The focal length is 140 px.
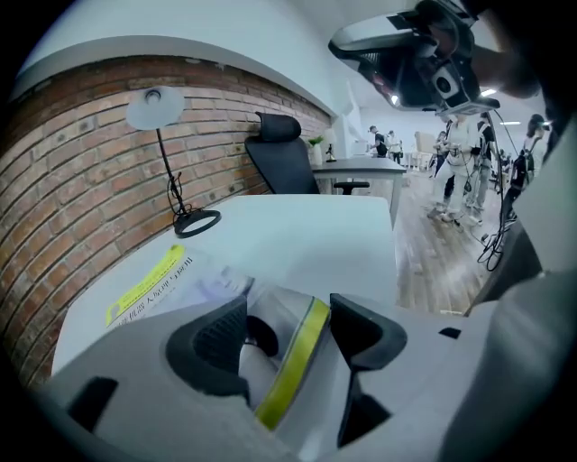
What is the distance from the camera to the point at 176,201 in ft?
1.359

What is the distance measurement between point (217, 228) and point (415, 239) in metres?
1.927

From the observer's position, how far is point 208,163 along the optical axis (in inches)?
19.59

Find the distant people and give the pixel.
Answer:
(454, 171)

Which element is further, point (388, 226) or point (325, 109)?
point (325, 109)

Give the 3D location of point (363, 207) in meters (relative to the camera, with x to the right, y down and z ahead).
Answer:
(0.171, -0.055, 0.283)

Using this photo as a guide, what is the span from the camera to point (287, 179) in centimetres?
72.7

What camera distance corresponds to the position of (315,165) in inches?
47.28

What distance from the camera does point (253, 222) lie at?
31.0 centimetres

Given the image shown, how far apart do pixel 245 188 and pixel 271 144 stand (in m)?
0.278

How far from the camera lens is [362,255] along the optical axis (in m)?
0.163

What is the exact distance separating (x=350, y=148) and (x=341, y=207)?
262.6cm

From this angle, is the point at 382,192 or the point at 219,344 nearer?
the point at 219,344

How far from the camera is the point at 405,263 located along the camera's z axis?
1030 millimetres

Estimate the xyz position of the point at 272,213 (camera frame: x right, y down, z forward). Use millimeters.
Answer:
(-39, -45, 339)

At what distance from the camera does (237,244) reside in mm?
237

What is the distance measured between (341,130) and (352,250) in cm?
237.7

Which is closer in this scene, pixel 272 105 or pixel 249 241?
pixel 249 241
